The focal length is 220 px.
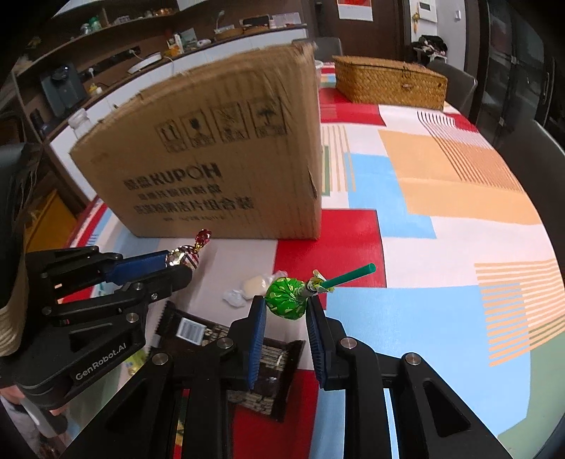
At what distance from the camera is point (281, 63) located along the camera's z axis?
7.4 centimetres

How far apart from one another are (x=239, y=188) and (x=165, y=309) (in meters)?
0.125

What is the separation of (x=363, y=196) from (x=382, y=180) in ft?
0.127

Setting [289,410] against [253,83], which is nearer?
[253,83]

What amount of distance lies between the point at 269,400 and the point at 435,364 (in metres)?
0.125

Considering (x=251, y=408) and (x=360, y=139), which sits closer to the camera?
(x=251, y=408)

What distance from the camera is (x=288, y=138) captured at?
11.0 centimetres

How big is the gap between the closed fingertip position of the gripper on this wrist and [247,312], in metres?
0.055

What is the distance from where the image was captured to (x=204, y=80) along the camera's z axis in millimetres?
80

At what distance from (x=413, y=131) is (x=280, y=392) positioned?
40.8 centimetres

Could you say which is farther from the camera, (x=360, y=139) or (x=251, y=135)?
(x=360, y=139)

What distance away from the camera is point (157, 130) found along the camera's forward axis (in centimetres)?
10.6

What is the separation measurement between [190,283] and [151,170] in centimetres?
10.9

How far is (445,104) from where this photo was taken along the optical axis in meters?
0.373

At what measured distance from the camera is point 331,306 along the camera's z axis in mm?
161

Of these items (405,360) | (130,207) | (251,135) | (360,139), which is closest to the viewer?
(405,360)

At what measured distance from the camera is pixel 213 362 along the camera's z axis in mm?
63

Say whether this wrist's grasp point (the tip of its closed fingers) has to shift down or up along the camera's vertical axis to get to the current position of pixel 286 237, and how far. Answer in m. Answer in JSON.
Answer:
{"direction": "up", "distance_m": 0.042}

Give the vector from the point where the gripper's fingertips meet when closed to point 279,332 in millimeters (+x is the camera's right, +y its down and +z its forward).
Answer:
(-6, 31, 27)

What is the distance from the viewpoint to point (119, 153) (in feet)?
0.395

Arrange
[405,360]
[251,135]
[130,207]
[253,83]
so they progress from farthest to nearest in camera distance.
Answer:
[130,207] > [251,135] > [253,83] > [405,360]

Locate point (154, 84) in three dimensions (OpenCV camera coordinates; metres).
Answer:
(-0.171, -0.207, 0.188)

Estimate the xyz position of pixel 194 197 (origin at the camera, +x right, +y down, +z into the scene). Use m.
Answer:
(-0.073, -0.036, 0.161)

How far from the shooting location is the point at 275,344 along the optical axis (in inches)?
5.49

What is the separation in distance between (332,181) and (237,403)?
0.235 metres

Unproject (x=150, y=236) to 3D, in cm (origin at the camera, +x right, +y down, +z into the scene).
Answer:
(-16.6, -0.9, 23.1)

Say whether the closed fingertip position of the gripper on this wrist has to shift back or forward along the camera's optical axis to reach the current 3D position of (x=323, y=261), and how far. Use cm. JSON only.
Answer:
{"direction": "forward", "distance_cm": 5.6}
